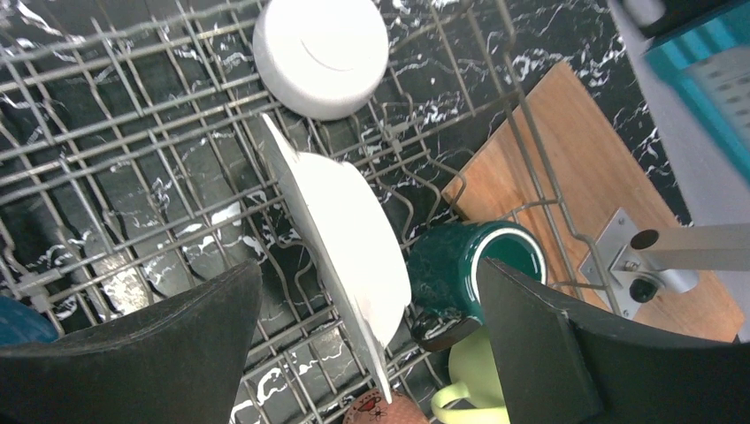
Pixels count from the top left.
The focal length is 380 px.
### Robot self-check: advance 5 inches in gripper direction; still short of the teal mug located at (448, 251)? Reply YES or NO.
NO

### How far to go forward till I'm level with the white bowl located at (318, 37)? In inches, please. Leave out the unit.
7.6

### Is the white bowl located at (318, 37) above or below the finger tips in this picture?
above

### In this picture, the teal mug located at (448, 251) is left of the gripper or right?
right

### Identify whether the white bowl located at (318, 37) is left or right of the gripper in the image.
left

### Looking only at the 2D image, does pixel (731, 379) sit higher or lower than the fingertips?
lower

